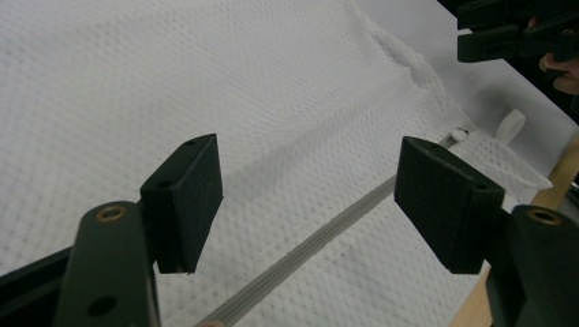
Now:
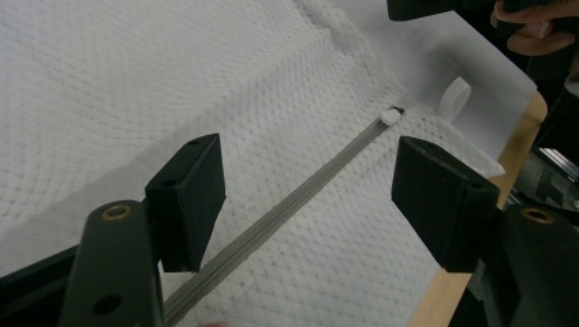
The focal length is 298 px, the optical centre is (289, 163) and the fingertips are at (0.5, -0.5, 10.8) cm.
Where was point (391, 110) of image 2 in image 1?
[459, 130]
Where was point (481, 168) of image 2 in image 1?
[531, 181]
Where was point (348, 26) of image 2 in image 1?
[425, 66]
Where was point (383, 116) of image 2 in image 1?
[453, 133]
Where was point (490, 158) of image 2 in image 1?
[540, 174]
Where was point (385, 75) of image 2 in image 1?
[452, 105]
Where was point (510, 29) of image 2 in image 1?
[555, 74]
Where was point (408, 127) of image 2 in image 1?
[472, 145]
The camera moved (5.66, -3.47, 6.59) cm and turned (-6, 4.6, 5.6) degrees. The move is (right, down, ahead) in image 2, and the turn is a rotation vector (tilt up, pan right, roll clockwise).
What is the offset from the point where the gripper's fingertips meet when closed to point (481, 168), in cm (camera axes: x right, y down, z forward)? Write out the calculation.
Match in image 1: (531, 181)
Lens distortion: small
Without the rotation = (531, 181) rotated by (6, -4.6, -5.6) degrees = (493, 128)
Disparity in y = 128 - 168 = -40 px
Pixels from centre = 128 - 163 = -35 px
Depth = (focal length * move down - pixels from centre * move ahead) / disparity = (298 * (-3.47) - (-35) * 6.59) / (-40) = (-1034.06 - (-230.65)) / (-40) = -803.41 / (-40) = 20.1 cm
Right of the camera = (x - centre x) * depth / focal length = (481 - 289) * 20.1 / 298 = 13.0 cm
Down from the camera = (y - centre y) * depth / focal length = (168 - 163) * 20.1 / 298 = 0.3 cm
From the fingertips = (right, down, depth) - fingertips = (13.0, 0.3, 20.1) - (0.5, -0.5, 10.8) = (12.5, 0.8, 9.3) cm
If I closed now, would that point be between the fingertips? no
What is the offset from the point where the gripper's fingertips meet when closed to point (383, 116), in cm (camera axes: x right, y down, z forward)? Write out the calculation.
Match in image 1: (453, 133)
Lens distortion: small
Without the rotation = (453, 133) rotated by (6, -4.6, -5.6) degrees = (421, 88)
Disparity in x = 421 - 383 = 38 px
Pixels from centre = 421 - 289 = 132 px
Depth = (focal length * move right - pixels from centre * move ahead) / disparity = (298 * 5.66 - 132 * 6.59) / 38 = (1686.68 - 869.88) / 38 = 816.8 / 38 = 21.5 cm
Right of the camera = (x - centre x) * depth / focal length = (383 - 289) * 21.5 / 298 = 6.8 cm
Down from the camera = (y - centre y) * depth / focal length = (116 - 163) * 21.5 / 298 = -3.4 cm
From the fingertips = (right, down, depth) - fingertips = (6.8, -3.4, 21.5) - (0.5, -0.5, 10.8) = (6.3, -2.9, 10.7) cm
If I closed now, would that point be between the fingertips? no
